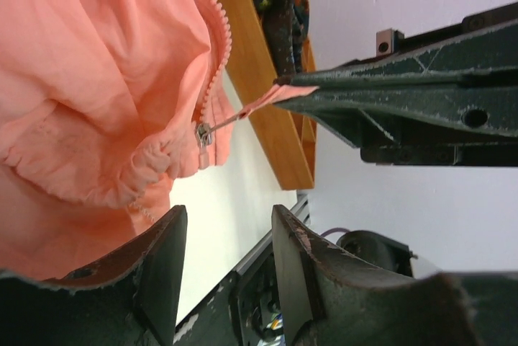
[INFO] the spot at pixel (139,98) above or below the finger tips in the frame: above
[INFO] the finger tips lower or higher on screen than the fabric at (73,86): lower
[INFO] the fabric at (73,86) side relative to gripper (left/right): left
